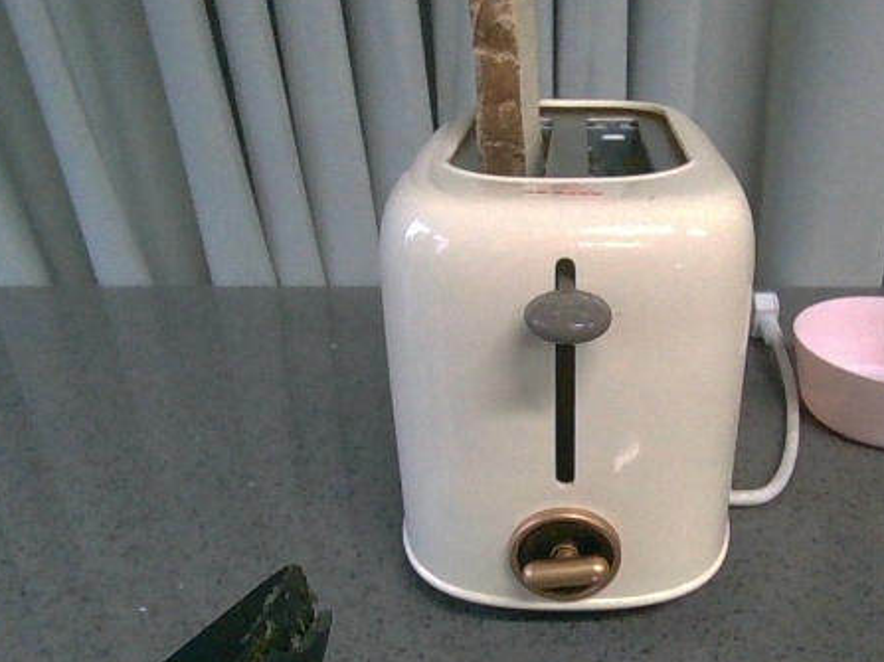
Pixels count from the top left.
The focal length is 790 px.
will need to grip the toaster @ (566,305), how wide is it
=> Looks like 118 millimetres.
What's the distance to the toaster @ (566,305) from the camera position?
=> Its depth is about 218 millimetres.
